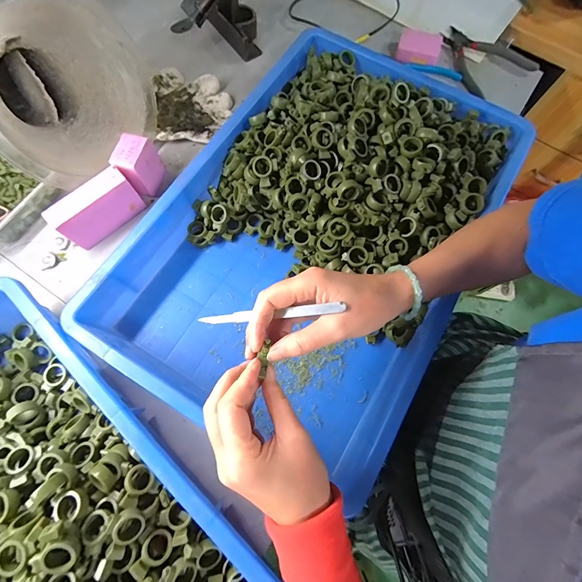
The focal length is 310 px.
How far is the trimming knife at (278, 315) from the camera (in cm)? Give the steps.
Opposite edges: (199, 321), (346, 307)
Physical size across the line of sight: about 13.2 cm
Size in pixels = sqrt((346 - 199)^2 + (321 - 307)^2) = 148 px
Distance from the camera = focal length * physical size / size in pixels = 310 * 13.2 / 148 = 27.6 cm
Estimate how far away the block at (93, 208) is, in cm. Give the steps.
Opposite edges: (56, 231), (126, 179)
Physical size across the line of sight: about 12.1 cm
Size in pixels = sqrt((126 - 56)^2 + (231 - 179)^2) = 87 px
Distance from the camera = focal length * physical size / size in pixels = 310 * 12.1 / 87 = 43.1 cm
